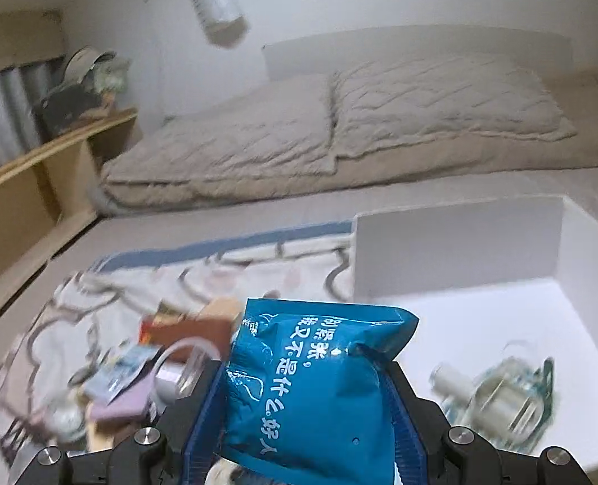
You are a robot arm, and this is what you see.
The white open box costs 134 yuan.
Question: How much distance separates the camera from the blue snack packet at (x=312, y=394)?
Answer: 91 millimeters.

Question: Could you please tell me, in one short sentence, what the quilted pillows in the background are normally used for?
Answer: They are normally used for resting one's head on while lying in bed.

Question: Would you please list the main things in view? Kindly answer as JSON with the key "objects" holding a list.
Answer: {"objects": ["blue packet", "black gripper fingers", "white box", "pillows", "bed", "patterned cloth", "wooden shelf", "pile of assorted items"]}

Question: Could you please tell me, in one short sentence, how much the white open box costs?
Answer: The white open box costs 134 yuan.

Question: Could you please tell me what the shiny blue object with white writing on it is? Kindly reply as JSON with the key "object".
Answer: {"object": "packet"}

